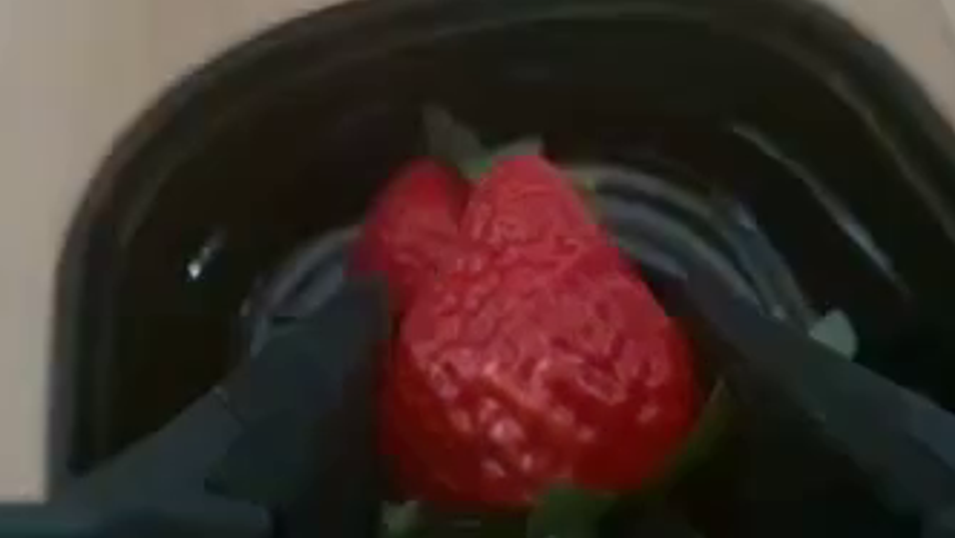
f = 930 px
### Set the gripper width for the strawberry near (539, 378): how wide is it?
about 3.3 centimeters

